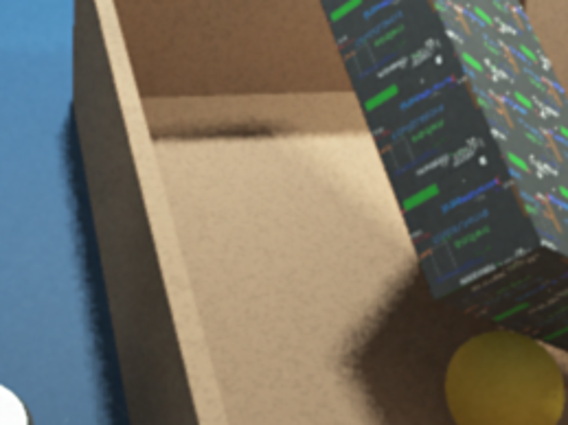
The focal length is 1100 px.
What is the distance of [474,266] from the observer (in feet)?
1.894

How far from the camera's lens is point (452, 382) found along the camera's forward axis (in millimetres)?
671

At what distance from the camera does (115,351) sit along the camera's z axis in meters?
0.715

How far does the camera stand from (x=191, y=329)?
0.490 meters

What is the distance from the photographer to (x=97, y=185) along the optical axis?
2.591 ft

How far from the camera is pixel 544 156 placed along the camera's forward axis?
0.654m
